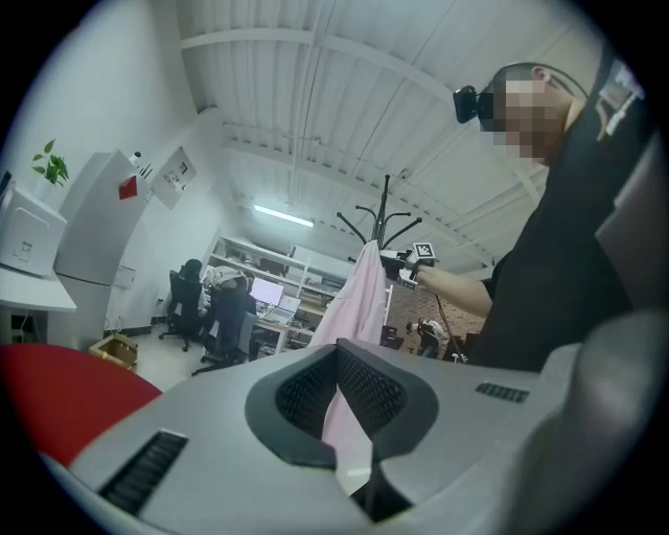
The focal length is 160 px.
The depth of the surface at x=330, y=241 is 3.8 m.
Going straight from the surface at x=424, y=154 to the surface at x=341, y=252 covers 2.9 m.
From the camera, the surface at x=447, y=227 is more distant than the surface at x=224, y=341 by 1.1 m.
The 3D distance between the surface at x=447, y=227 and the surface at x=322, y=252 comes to 2.8 m.
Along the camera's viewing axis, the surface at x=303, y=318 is 2.9 m out.
